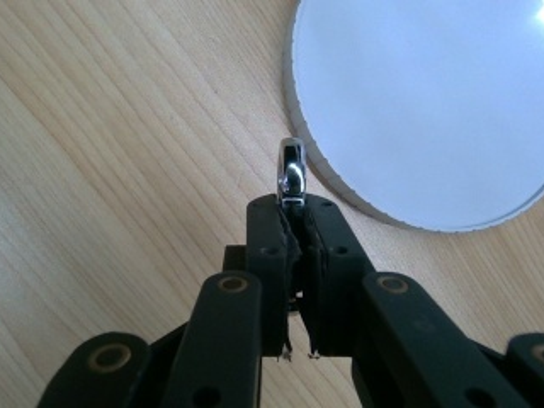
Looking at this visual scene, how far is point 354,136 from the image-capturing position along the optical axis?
18.4 cm

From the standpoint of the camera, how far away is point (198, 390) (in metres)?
0.049

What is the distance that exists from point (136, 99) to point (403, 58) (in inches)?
5.37

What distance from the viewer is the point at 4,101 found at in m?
0.160

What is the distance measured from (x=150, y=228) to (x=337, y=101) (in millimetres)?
110

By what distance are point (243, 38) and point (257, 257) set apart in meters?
0.143

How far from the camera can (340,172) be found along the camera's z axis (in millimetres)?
180

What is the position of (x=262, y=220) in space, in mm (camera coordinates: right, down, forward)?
(-2, 4, 95)

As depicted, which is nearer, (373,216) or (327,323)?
(327,323)

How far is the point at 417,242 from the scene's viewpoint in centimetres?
20.2

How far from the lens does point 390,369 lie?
61 mm

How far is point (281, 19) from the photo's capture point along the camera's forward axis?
19.0cm

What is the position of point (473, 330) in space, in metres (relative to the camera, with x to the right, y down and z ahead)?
(0.111, 0.070, 0.207)

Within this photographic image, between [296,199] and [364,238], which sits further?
[364,238]

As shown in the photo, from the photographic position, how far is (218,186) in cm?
17.9

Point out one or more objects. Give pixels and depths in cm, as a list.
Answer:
- white dish [434, 102]: 19.6 cm

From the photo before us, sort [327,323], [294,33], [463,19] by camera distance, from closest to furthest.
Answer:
[327,323]
[294,33]
[463,19]

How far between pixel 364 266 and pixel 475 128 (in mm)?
158
